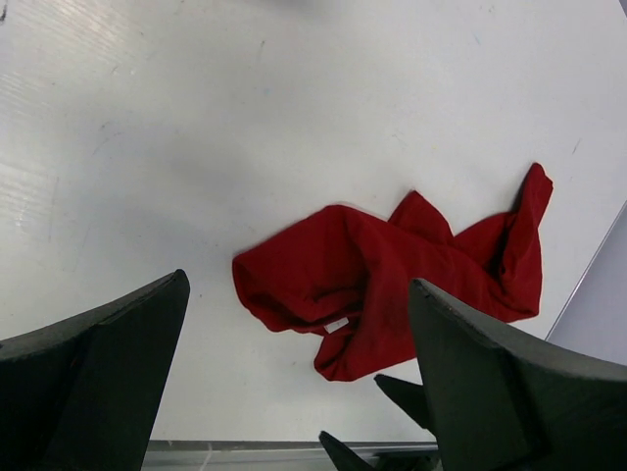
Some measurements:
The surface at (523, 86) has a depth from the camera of 46.9 cm.
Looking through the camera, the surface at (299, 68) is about 32.7 cm away.
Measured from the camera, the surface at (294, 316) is 37.8 cm away.
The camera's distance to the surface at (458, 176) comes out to 46.6 cm.
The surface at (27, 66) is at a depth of 24.3 cm.
